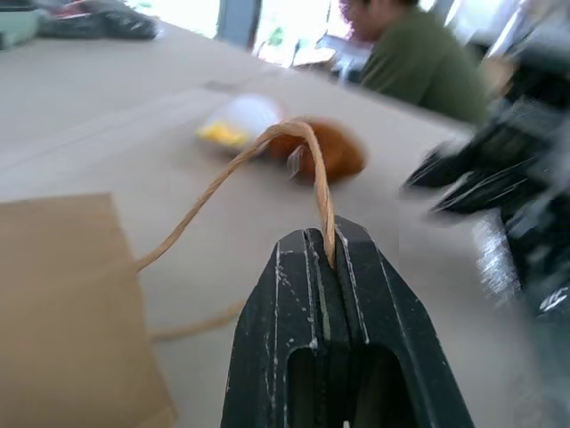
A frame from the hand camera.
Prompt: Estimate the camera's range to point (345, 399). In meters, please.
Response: Roughly 0.06 m.

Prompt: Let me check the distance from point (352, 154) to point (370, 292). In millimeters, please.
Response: Roughly 273 mm.

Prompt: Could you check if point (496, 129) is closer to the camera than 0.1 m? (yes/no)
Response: No.

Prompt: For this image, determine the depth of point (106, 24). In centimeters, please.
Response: Roughly 54 cm.

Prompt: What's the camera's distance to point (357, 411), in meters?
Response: Roughly 0.06 m.

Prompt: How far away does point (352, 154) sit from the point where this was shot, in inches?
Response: Roughly 13 in.

